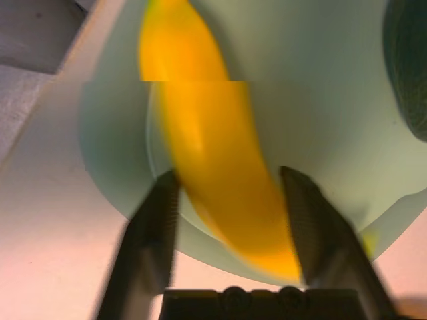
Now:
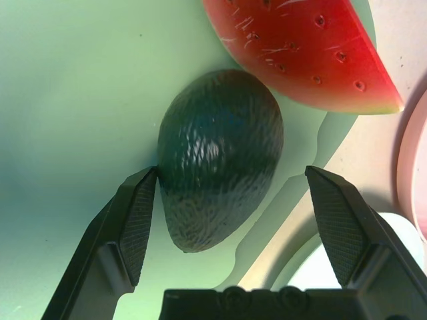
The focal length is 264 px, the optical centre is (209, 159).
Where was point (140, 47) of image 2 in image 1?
out of view
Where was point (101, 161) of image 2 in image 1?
[334, 60]
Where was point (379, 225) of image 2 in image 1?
on the gripper
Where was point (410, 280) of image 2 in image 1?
on the gripper
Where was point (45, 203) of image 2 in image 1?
[283, 107]
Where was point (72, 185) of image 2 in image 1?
[307, 87]
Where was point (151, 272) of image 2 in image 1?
[364, 177]
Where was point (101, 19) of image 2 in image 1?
out of view
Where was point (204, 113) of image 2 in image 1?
moved
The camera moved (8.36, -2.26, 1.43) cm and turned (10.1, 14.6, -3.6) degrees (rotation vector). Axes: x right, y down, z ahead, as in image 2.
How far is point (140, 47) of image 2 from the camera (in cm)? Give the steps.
Same point in image 1: out of view, so can't triangulate
Depth ≈ 12.9 cm
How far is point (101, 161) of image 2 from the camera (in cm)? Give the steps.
Same point in image 1: (334, 60)
Lens distortion: small
Corrected for the turn = (334, 60) rotated by (-10.1, -14.6, 3.6) degrees = (259, 121)
Parallax in x = 259 - 101 = 158 px
Pixels from centre = 259 - 209 = 50 px
Depth = (focal length · move right - pixels from centre · move ahead) / parallax = (264 · 8.36 - 50 · 1.43) / 158 = (2207.04 - 71.5) / 158 = 2135.54 / 158 = 13.5 cm
